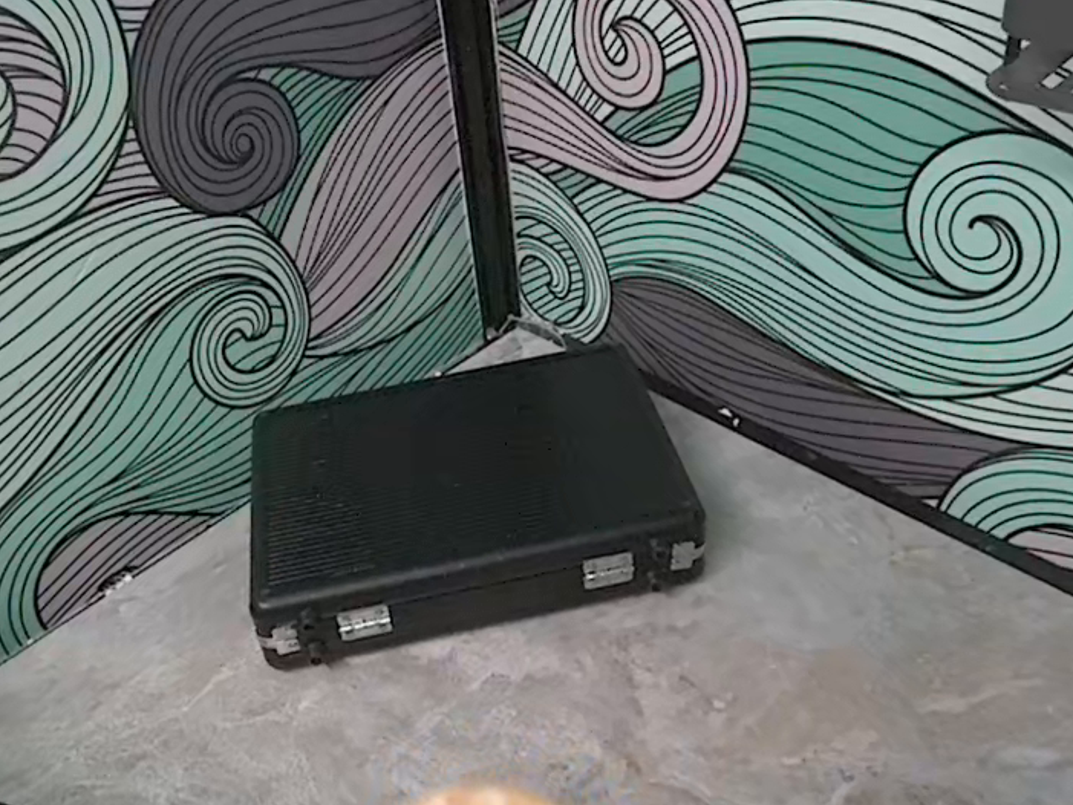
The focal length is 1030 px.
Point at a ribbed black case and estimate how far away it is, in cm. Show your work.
Pixel: (475, 496)
Opposite edges: (252, 546), (676, 452)
Span in pixels = sqrt((676 - 252)^2 + (546 - 452)^2) = 434 px
Actual span ≈ 29.9 cm
Depth = focal length * actual span / span in pixels = 1030 * 29.9 / 434 = 71.0 cm
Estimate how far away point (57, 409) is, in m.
0.745
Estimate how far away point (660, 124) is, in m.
0.800
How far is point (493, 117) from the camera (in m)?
0.925
